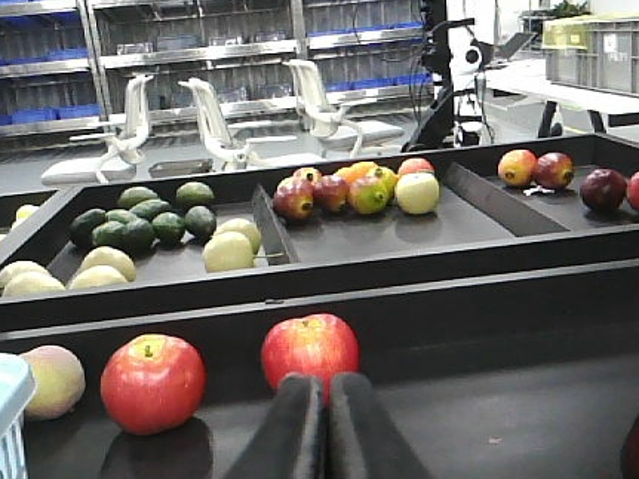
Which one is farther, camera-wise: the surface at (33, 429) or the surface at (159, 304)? The surface at (159, 304).
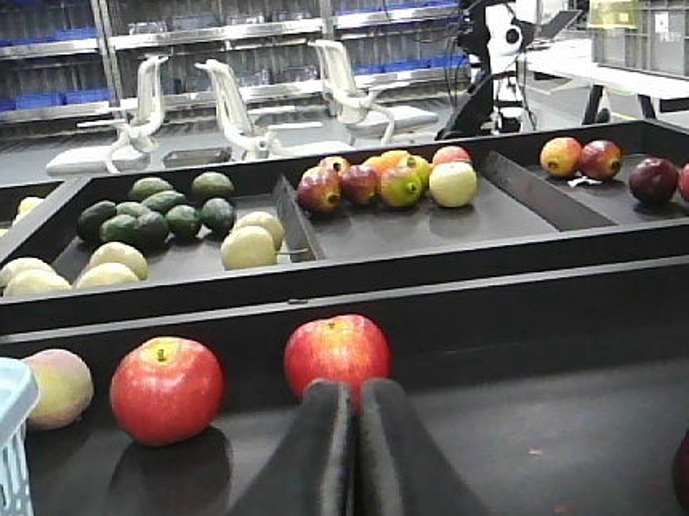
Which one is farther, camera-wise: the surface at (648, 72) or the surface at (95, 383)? The surface at (648, 72).
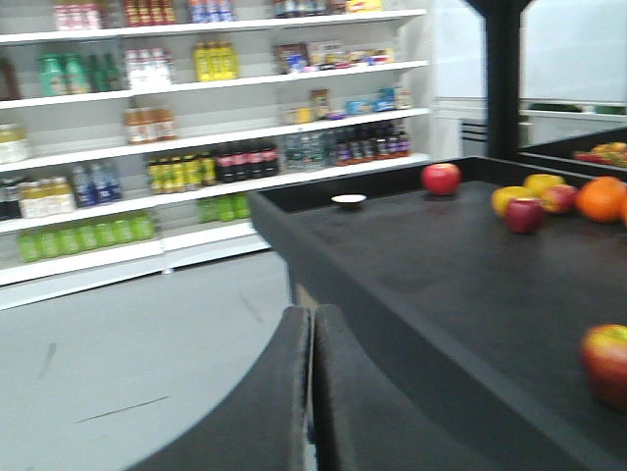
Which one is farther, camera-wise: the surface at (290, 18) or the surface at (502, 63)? The surface at (290, 18).
